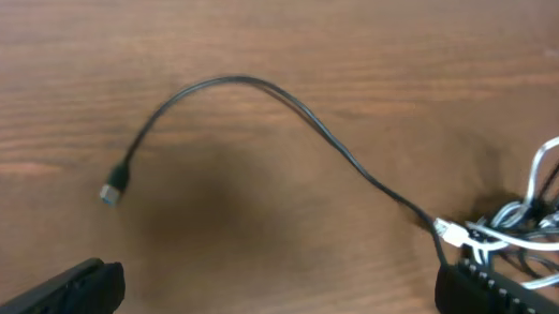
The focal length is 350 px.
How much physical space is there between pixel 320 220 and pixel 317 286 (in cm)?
5.3

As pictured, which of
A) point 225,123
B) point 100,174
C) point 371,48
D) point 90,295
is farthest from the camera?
point 371,48

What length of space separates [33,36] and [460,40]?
46.8 cm

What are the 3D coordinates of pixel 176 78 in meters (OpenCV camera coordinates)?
(-0.099, -0.075, 0.336)

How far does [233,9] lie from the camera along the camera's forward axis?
39.3cm

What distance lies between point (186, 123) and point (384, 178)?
186 millimetres

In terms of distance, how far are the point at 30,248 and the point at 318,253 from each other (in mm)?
211

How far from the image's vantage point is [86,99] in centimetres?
31.2

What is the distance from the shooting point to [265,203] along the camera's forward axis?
28.9 centimetres

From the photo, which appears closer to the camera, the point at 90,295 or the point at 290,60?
the point at 90,295

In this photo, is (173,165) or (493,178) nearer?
(173,165)

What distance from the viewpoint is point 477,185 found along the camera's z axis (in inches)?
12.79

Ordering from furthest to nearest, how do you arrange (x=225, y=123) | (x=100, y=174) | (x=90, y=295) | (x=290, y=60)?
(x=290, y=60), (x=225, y=123), (x=100, y=174), (x=90, y=295)

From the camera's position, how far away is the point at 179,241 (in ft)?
0.868

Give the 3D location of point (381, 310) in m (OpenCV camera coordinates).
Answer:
(0.077, 0.116, 0.261)

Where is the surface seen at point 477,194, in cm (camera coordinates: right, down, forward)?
(18.5, 3.5, 32.0)

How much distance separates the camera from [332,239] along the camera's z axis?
0.281 meters

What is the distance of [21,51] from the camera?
32.6 centimetres

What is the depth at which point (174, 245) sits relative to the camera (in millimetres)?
263

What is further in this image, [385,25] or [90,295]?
[385,25]

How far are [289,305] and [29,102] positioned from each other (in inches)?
10.96

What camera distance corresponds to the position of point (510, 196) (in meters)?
0.325

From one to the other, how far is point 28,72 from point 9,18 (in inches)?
2.94
